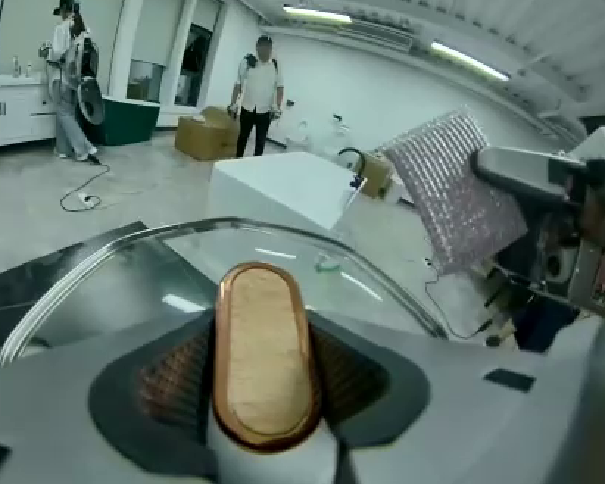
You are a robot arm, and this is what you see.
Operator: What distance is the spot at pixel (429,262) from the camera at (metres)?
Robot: 2.522 metres.
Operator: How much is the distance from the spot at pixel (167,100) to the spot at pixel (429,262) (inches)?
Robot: 177.4 inches.
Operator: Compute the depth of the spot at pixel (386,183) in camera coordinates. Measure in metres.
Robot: 4.065 metres.
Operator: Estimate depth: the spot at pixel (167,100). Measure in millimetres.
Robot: 2761 millimetres.
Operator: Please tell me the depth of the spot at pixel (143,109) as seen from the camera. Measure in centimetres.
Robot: 199.5 centimetres.
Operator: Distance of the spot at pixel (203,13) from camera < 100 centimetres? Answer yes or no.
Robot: No.
